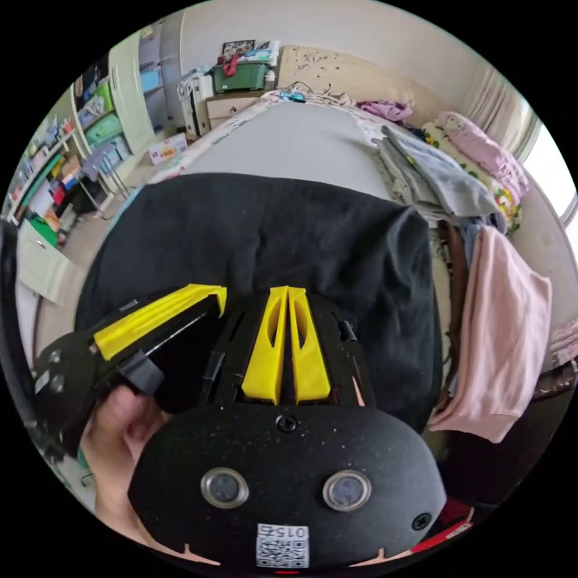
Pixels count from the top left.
how far away is the spot at <209, 232> from the camera in this shot
Report lengths in centimetres. Just the number. 20.4
Quick check: how far is the spot at <176, 245> from the spot at <374, 243>, in centimetres? Just the number. 27.9
please estimate depth for the spot at <162, 221>
Report lengths in centimetres. Just the number. 21.2
At what distance from the camera does the spot at <176, 245> appear, in centimetres? Just the number. 19.3
